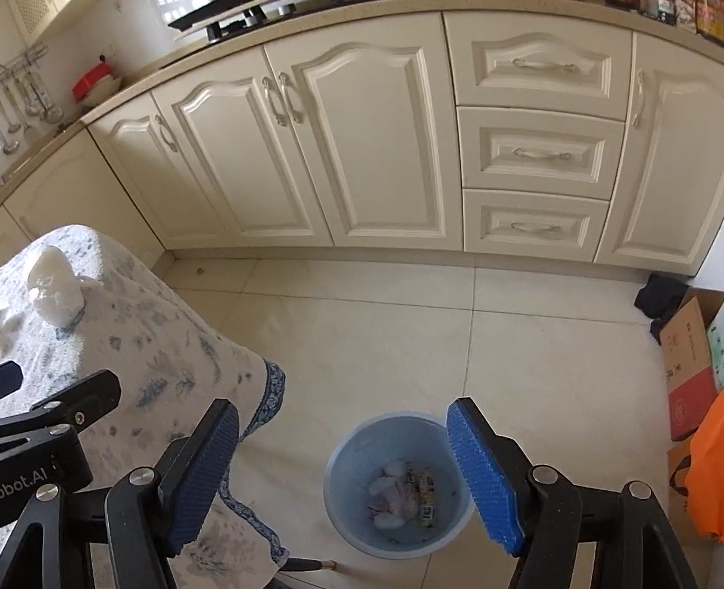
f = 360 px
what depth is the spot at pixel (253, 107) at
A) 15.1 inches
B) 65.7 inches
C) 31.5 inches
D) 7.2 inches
C
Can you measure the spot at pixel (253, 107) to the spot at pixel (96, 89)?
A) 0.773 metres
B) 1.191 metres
B
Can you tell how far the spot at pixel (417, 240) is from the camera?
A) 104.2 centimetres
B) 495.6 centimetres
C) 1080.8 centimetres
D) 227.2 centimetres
A
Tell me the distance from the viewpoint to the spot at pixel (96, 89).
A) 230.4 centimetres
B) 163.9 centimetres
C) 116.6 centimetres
C
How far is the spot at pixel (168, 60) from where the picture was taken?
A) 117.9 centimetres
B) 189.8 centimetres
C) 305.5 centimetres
A
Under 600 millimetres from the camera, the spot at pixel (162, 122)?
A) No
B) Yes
A
